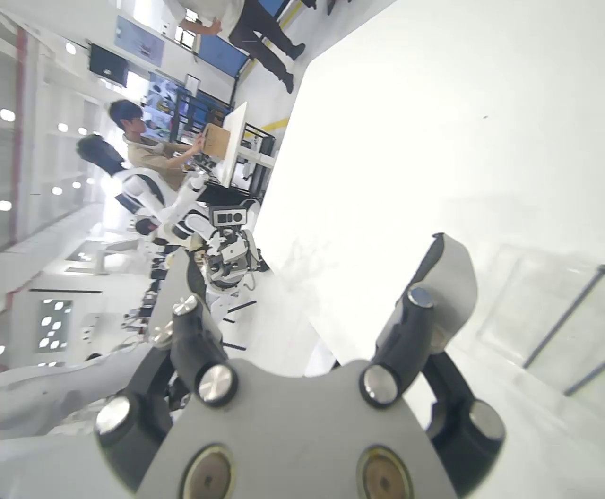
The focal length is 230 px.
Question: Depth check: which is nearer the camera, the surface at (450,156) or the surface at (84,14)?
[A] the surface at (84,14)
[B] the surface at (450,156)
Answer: [B] the surface at (450,156)

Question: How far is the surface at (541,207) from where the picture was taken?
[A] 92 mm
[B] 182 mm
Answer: [B] 182 mm

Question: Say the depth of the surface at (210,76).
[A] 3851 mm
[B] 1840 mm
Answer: [A] 3851 mm

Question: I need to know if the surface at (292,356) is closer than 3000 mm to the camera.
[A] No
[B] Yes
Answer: [B] Yes

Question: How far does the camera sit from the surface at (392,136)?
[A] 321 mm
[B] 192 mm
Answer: [A] 321 mm

